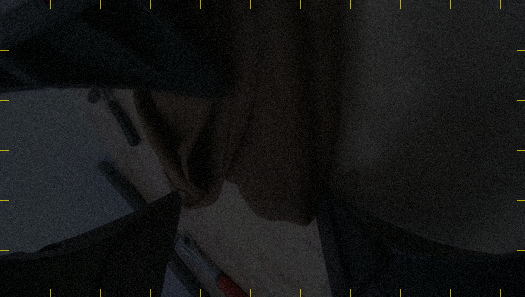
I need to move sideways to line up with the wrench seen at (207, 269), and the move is 0.08m to the left.
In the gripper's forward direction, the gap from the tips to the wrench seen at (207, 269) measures 0.05m.
